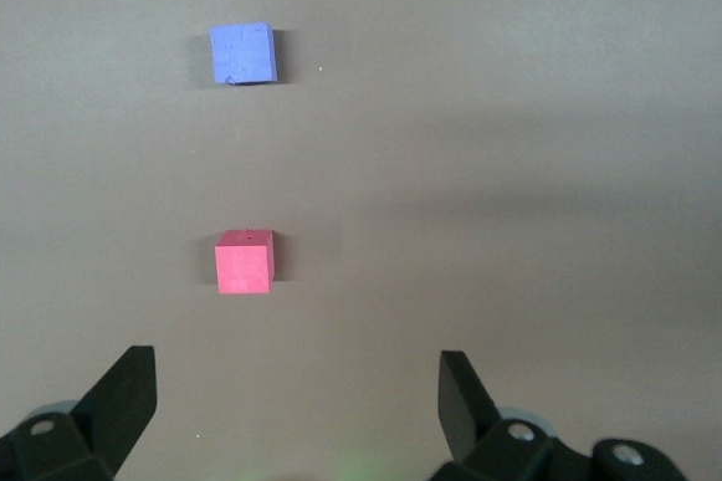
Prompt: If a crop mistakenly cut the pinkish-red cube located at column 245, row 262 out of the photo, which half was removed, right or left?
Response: Left.

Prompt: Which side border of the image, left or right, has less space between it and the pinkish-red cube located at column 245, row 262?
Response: Left.

